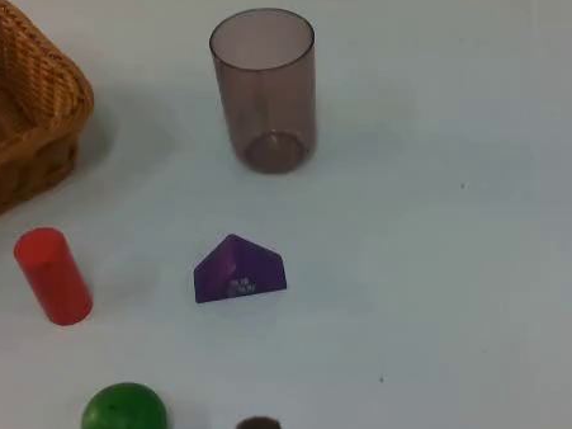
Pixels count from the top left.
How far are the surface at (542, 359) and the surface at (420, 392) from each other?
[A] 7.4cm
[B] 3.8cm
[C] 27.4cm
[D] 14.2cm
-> A
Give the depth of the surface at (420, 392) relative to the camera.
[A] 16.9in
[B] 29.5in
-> A
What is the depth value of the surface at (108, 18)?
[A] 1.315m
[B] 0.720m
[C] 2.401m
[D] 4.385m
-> B
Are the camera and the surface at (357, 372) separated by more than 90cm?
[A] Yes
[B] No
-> B
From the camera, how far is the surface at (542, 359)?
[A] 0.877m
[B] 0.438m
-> B
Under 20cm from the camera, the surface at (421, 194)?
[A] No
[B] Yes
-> A
